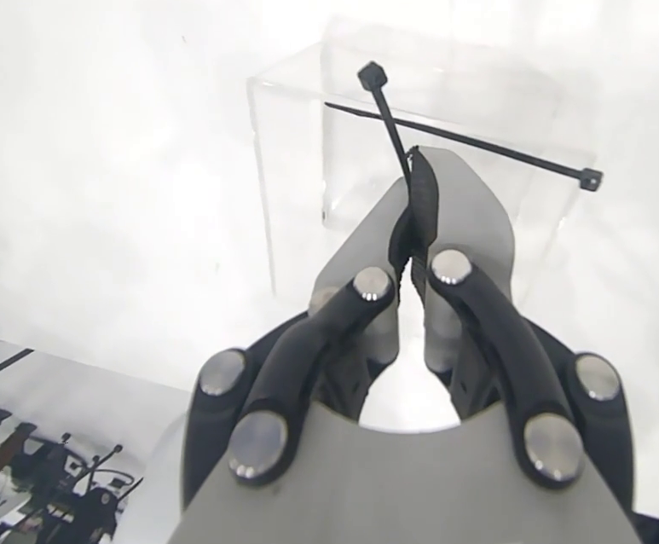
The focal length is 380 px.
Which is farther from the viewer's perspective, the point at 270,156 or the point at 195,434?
the point at 270,156

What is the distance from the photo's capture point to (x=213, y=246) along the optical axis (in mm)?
250

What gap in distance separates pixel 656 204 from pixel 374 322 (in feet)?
0.379

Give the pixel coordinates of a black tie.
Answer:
(389,118)

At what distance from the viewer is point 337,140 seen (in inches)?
6.10

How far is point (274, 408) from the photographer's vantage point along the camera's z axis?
7.5cm

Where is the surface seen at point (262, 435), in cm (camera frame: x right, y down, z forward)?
(-0.9, 2.3, 7.2)

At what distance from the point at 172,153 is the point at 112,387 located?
2841 millimetres

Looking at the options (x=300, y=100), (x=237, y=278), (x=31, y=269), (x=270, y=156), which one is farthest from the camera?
(x=31, y=269)

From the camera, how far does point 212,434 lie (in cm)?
8.0

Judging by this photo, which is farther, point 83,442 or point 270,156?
point 83,442

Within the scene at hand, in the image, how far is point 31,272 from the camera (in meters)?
0.354

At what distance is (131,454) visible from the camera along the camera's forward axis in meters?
3.495

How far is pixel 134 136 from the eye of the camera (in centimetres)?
20.2

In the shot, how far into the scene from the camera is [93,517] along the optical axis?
3.635m

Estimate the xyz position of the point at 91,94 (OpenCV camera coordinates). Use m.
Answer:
(-0.102, -0.081, 0.189)

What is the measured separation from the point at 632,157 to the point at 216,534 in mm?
141

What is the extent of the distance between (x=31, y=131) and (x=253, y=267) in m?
0.125

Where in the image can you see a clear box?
[289,178]
